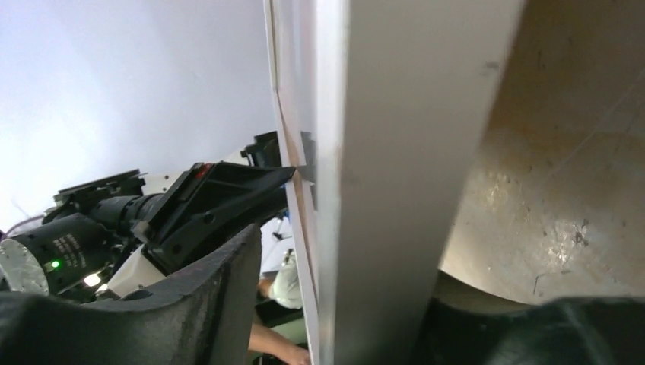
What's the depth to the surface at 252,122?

Roughly 0.934 m

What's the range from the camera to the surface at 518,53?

Roughly 0.113 m

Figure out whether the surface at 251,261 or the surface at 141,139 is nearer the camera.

The surface at 251,261

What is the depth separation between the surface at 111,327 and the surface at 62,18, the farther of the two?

Roughly 0.627 m

